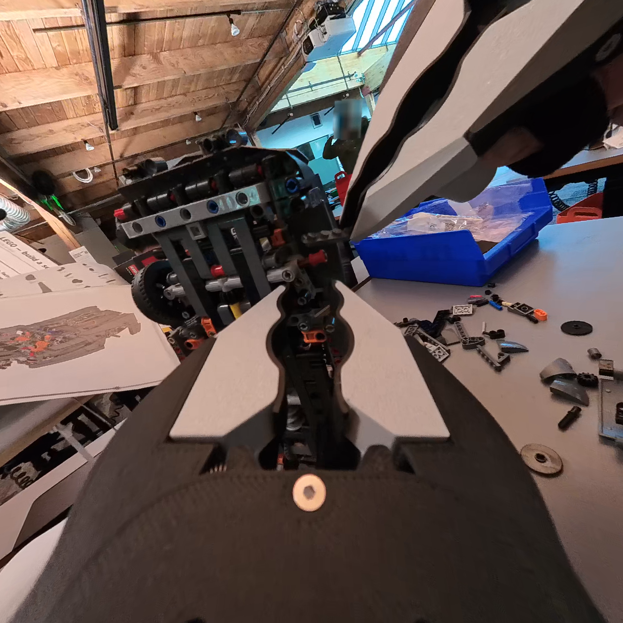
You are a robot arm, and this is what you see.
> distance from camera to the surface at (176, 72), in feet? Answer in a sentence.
The camera is separated from the surface at (176, 72) by 12.2 ft.
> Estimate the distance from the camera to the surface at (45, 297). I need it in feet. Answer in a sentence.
The z-distance from the camera to the surface at (45, 297) is 1.1 ft.
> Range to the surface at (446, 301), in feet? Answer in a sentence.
From the viewpoint of this photo, the surface at (446, 301) is 1.4 ft away.
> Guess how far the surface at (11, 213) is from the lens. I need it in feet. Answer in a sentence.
In camera coordinates, the surface at (11, 213) has a depth of 13.9 ft.
